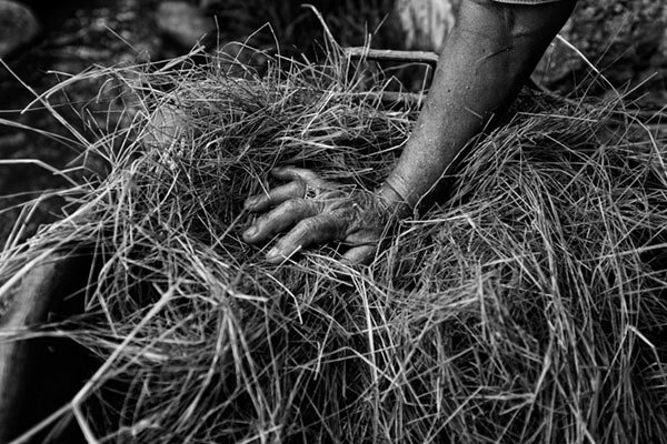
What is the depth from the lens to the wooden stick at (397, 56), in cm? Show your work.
Edges: (343, 52), (438, 58)
Actual size across the view ~ 18.7 cm
Size in the image = sqrt((438 - 343)**2 + (58 - 52)**2) = 95 px
Focal length ~ 690 px
Depth = focal length * actual size / size in the image = 690 * 18.7 / 95 = 135.8 cm
